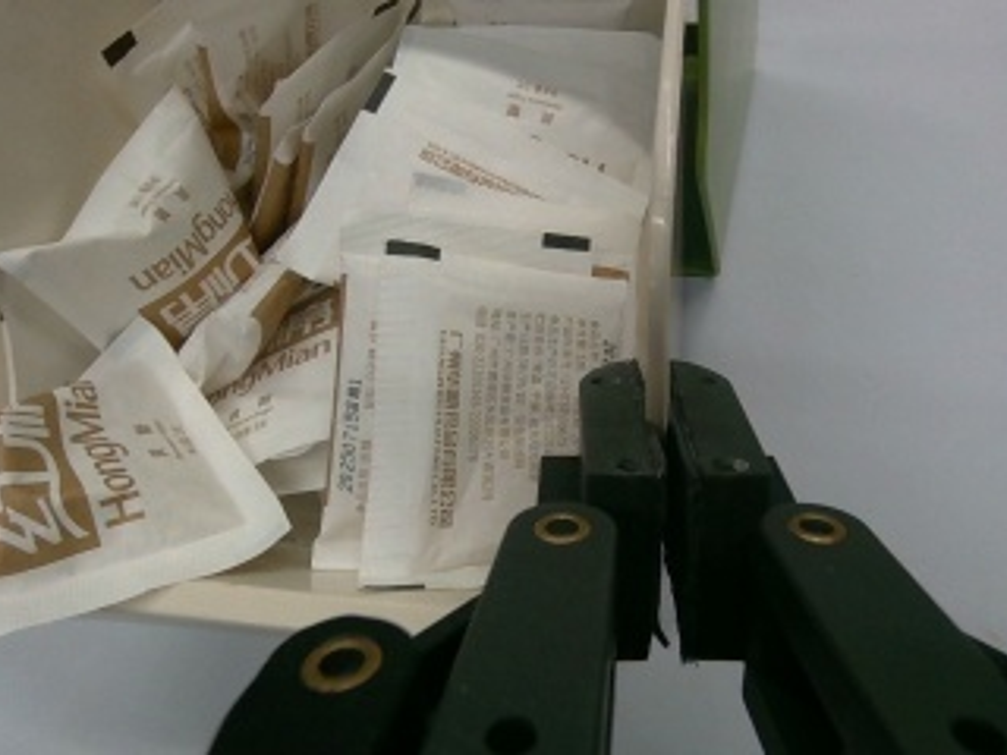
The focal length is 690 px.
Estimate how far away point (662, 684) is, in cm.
14.9
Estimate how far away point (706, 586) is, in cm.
7.7
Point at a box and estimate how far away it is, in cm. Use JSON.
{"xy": [33, 127], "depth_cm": 13.7}
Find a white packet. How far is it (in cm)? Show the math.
Pixel: (136, 511)
Edges: (4, 410), (128, 596)
Size in pixels = sqrt((128 - 4)^2 + (596 - 410)^2) = 224 px
True size ≈ 3.9 cm
Depth = focal length * true size / size in pixels = 690 * 3.9 / 224 = 12.0 cm
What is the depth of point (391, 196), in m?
0.142
